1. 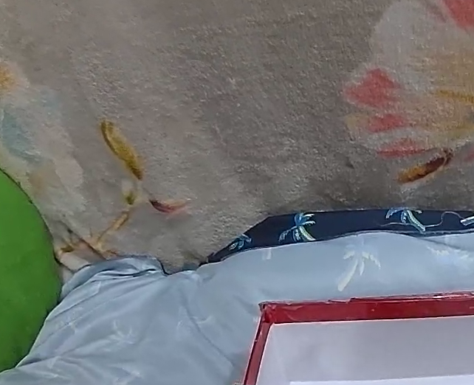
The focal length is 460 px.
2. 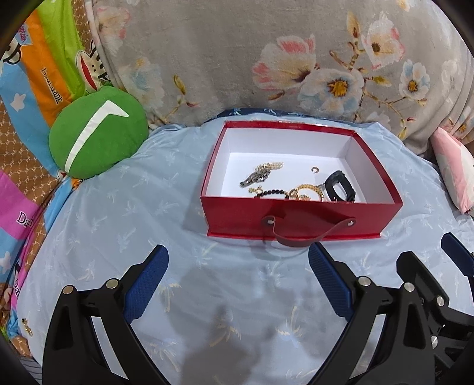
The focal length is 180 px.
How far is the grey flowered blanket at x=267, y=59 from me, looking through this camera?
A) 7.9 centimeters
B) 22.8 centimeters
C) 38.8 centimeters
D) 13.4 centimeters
C) 38.8 centimeters

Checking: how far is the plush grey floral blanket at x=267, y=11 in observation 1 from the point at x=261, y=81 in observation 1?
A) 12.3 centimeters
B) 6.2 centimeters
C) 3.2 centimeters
B) 6.2 centimeters

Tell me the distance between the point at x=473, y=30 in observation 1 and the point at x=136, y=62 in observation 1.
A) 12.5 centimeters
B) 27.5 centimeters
B) 27.5 centimeters

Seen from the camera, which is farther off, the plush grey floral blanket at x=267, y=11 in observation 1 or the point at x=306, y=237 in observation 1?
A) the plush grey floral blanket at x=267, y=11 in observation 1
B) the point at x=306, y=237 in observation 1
B) the point at x=306, y=237 in observation 1

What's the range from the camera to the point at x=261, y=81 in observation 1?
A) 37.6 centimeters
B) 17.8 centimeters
A) 37.6 centimeters

